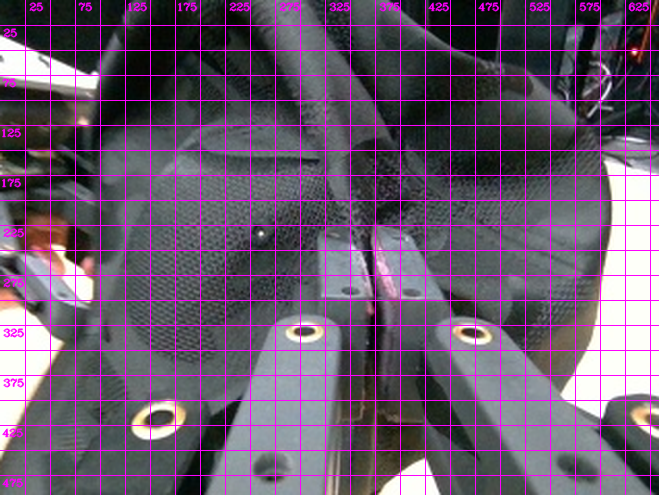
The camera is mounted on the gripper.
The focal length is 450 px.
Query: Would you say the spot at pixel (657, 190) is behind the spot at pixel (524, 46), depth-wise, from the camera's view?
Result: No
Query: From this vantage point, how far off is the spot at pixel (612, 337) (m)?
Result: Somewhere near 0.286m.
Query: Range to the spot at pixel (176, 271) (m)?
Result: About 0.137m from the camera.
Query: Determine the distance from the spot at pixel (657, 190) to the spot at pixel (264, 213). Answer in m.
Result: Around 0.424m.
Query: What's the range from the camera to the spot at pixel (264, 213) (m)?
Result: 0.122m, roughly.
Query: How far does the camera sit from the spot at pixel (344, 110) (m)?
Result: About 0.120m from the camera.
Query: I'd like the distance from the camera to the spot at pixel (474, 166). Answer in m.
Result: Estimated at 0.136m.
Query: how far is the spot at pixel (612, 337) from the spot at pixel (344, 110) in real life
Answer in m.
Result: About 0.260m.
